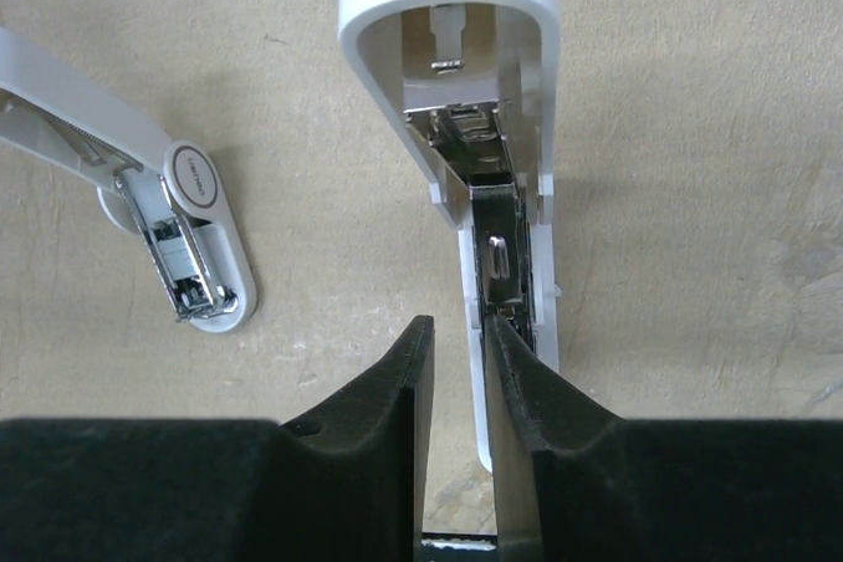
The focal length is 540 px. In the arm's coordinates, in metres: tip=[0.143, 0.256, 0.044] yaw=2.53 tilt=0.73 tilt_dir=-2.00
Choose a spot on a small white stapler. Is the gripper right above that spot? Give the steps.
Small white stapler: at (6, 90)
Spot straight below the gripper: (467, 314)
Gap right in the image ≈ -0.099 m
Gap up in the image ≈ 0.060 m
Image right, in the arm's axes = (cos(yaw), sin(yaw)) = (cos(2.53), sin(2.53)) = (-0.819, 0.574)
Image up, in the arm's axes = (-sin(yaw), cos(yaw)) = (-0.574, -0.819)
Move = gap right × image right + gap up × image up = -0.099 × (-0.819, 0.574) + 0.060 × (-0.574, -0.819) = (0.047, -0.106) m
New position = tip + move = (0.143, 0.256) + (0.047, -0.106) = (0.190, 0.150) m
Distance to move = √(0.047² + (-0.106)²) = 0.116 m
Lined up (within 0.02 m)? 0.116 ≥ 0.02, so no
